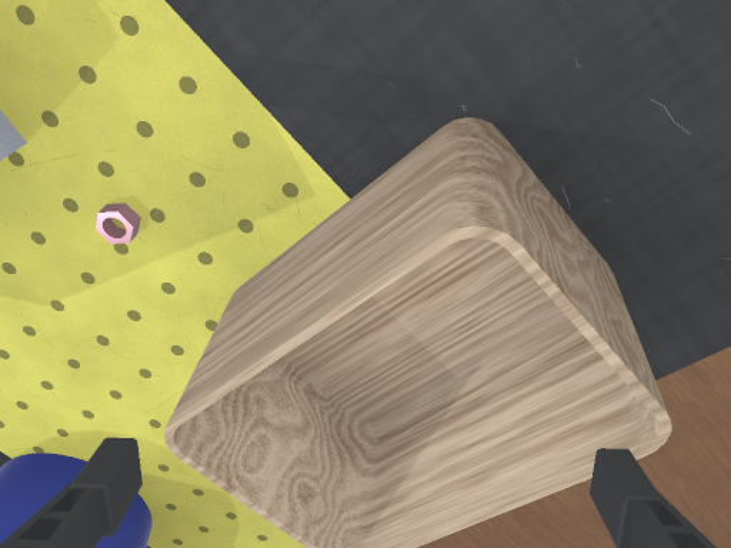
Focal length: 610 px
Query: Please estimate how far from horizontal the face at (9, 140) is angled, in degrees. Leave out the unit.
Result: 90
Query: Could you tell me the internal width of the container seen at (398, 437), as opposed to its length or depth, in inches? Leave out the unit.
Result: 3
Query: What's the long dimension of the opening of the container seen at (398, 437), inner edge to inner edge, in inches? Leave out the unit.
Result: 5
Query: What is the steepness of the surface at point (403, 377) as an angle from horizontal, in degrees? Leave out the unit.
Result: 0
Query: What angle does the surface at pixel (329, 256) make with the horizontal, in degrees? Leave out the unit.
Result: 90
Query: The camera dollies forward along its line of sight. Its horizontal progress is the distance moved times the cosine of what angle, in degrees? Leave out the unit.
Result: 55
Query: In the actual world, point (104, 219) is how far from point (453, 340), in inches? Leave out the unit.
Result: 5
